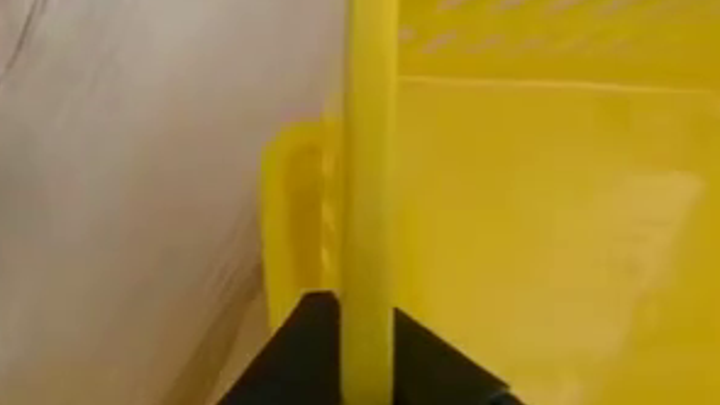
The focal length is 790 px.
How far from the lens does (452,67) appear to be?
153mm

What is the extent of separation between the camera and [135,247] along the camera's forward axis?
0.19 meters

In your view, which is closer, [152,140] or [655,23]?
[655,23]

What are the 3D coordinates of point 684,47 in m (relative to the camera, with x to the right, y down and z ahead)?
(0.055, -0.027, 0.141)

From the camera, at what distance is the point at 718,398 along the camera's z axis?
0.585 ft

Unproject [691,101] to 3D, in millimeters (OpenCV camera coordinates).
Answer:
(68, -21, 172)

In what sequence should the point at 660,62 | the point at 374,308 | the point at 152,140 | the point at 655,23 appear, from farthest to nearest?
the point at 152,140
the point at 660,62
the point at 655,23
the point at 374,308

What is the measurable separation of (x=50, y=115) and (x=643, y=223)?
0.437 feet

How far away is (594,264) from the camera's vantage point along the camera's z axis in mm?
169

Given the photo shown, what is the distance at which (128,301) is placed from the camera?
7.35 inches

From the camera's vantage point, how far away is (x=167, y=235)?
188mm

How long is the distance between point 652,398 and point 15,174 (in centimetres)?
14.9

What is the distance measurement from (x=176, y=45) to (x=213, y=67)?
1.0cm

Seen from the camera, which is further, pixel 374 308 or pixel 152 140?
pixel 152 140

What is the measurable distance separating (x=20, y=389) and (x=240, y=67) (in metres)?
0.09

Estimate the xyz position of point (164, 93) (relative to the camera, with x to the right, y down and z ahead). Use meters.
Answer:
(-0.047, -0.026, 0.185)

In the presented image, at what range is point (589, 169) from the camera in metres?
0.17

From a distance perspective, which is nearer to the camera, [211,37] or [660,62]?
[660,62]

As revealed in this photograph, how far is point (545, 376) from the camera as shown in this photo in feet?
0.55

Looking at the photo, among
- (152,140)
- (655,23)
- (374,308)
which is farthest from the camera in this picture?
(152,140)

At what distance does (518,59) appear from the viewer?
149 millimetres

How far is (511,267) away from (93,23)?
0.356 ft
